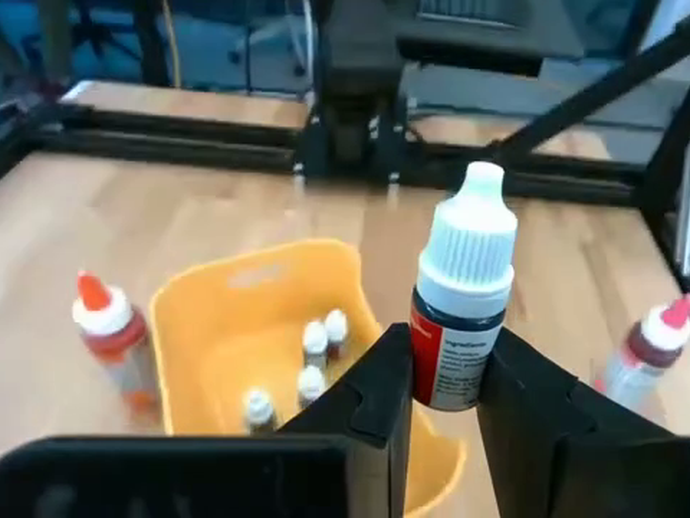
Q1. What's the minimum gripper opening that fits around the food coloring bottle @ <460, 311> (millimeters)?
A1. 17

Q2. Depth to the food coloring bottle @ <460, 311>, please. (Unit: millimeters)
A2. 82

